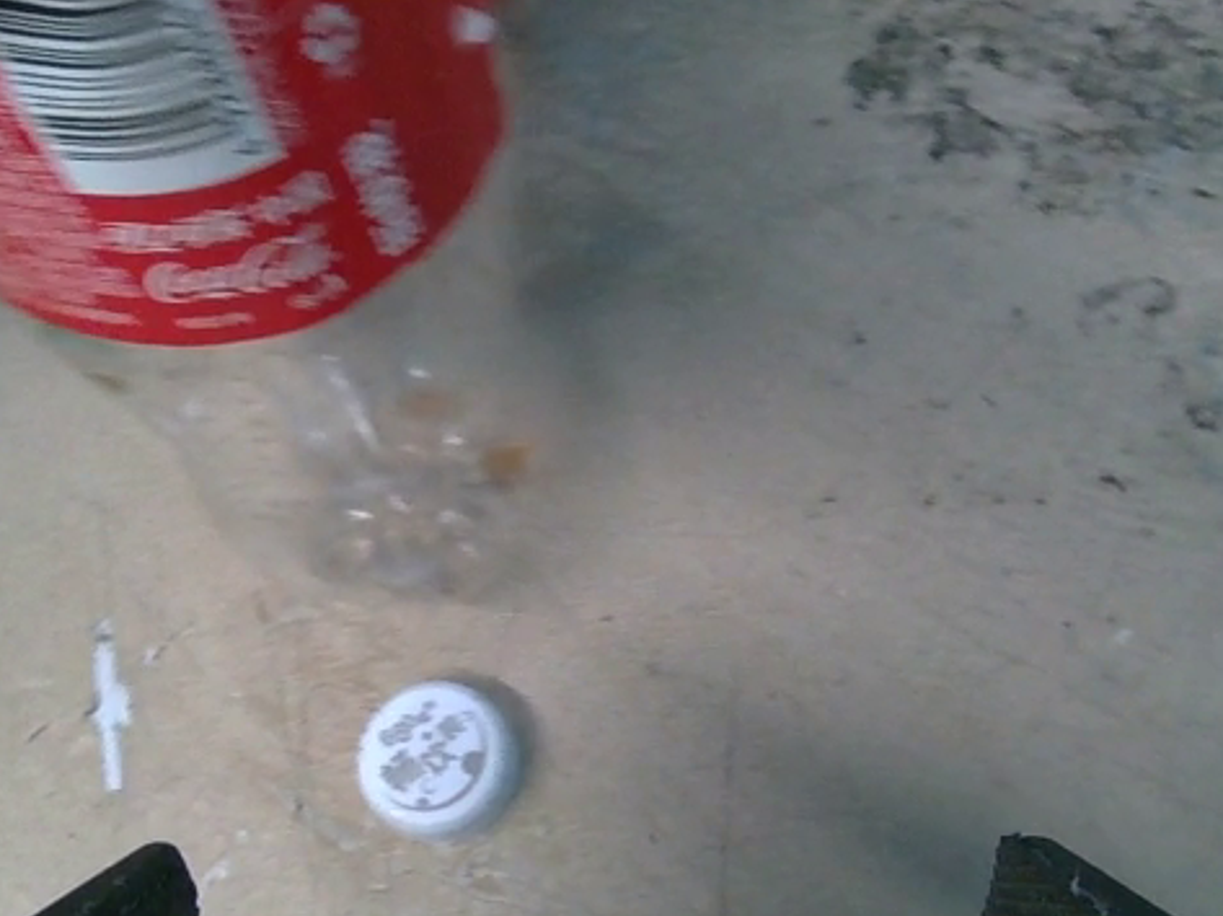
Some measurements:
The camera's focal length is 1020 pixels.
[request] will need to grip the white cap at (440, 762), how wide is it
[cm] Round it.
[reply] 3
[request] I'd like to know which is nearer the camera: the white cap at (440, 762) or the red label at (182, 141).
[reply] red label
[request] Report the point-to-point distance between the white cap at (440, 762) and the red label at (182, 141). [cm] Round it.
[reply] 13
